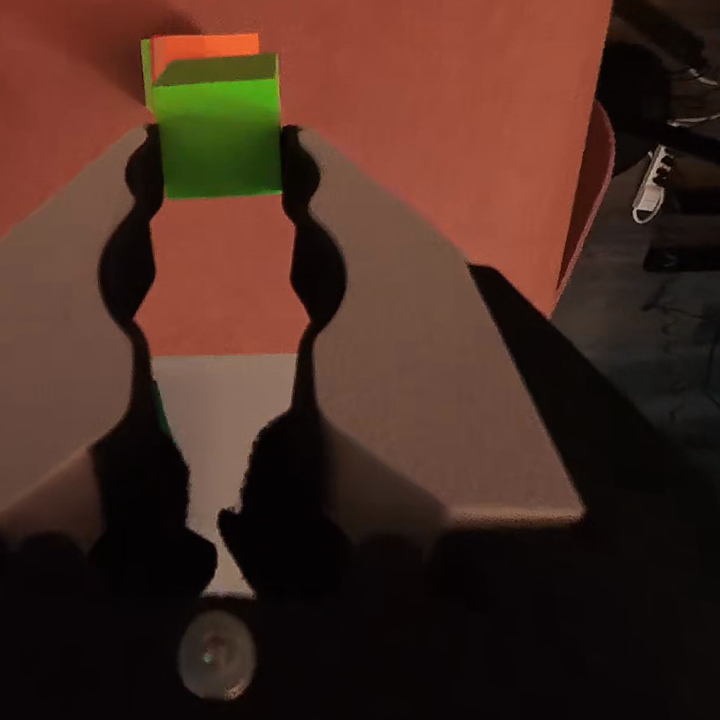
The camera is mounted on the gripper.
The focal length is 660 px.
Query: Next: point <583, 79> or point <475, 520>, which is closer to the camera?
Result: Point <475, 520>.
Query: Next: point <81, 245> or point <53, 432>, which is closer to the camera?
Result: Point <53, 432>.
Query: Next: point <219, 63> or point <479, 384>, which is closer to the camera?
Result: Point <479, 384>.
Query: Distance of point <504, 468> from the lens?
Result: 8 cm.
